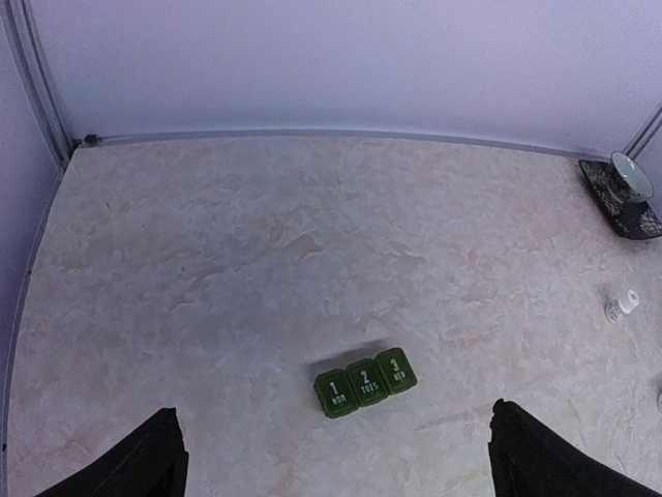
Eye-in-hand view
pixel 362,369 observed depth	0.314 meters
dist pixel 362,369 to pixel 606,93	0.707 meters
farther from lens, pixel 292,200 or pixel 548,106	pixel 548,106
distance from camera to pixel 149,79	0.423 meters
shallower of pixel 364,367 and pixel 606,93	pixel 364,367
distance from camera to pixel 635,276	0.478 meters
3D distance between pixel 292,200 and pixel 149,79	0.268 meters
